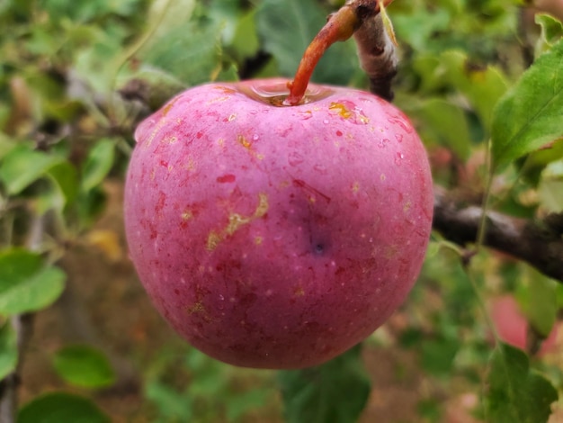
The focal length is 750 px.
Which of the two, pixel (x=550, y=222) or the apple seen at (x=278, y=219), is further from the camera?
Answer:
pixel (x=550, y=222)
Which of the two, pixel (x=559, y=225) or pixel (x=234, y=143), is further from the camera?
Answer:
pixel (x=559, y=225)
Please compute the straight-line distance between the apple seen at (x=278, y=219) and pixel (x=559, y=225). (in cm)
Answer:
around 9.8cm
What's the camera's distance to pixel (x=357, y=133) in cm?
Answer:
around 18.3cm
